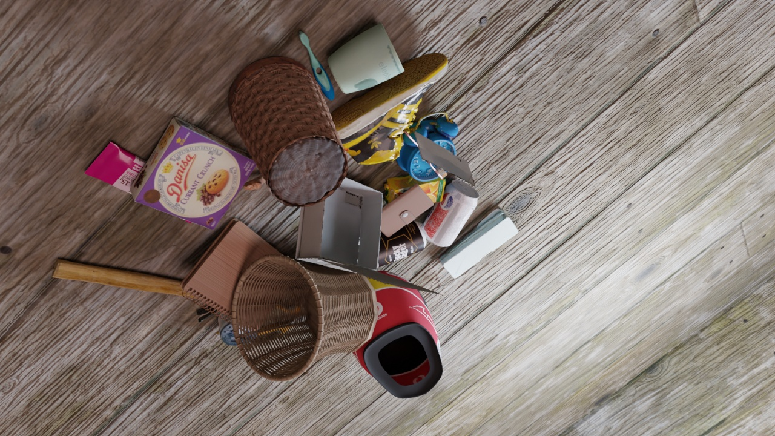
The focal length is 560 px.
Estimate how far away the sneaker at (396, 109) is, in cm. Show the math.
Edges: (339, 138), (447, 65)
Actual size across the view ≈ 23.0 cm
Apparent size = √((447 − 339)² + (138 − 65)²) = 130 px
Distance from the camera = focal length × actual size ÷ apparent size = 560 × 23.0 ÷ 130 = 99.1 cm
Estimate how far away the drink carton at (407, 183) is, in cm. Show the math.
Edges: (384, 188), (444, 188)
Actual size across the view ≈ 12.4 cm
Apparent size = 444 − 384 = 60 px
Distance from the camera = focal length × actual size ÷ apparent size = 560 × 12.4 ÷ 60 = 115.7 cm
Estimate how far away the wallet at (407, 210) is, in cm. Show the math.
Edges: (380, 230), (429, 196)
Actual size across the view ≈ 12.2 cm
Apparent size = √((429 − 380)² + (230 − 196)²) = 60 px
Distance from the camera = focal length × actual size ÷ apparent size = 560 × 12.2 ÷ 60 = 113.9 cm
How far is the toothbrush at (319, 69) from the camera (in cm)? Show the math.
Edges: (298, 33), (333, 99)
Actual size across the view ≈ 12.0 cm
Apparent size = √((333 − 298)² + (99 − 33)²) = 75 px
Distance from the camera = focal length × actual size ÷ apparent size = 560 × 12.0 ÷ 75 = 89.6 cm
